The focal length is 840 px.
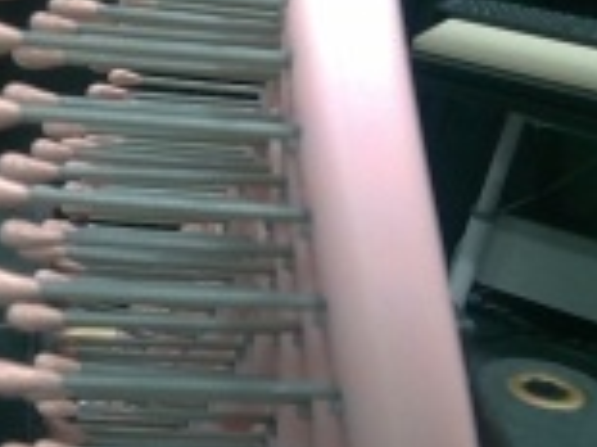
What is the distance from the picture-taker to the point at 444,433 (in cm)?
6.4

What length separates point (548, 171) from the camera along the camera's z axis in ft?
5.324

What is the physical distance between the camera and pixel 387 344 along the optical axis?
0.213 feet

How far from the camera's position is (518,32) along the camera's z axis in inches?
54.43

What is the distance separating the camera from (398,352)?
6.5 centimetres

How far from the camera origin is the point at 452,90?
105.3 centimetres

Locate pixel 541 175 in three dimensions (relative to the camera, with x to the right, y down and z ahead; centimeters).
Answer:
(41.4, -8.7, 162.8)

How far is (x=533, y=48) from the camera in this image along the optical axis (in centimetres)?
127.8

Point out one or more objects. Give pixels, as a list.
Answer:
- hairbrush [383,217]

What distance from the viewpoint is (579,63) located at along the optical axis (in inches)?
47.27
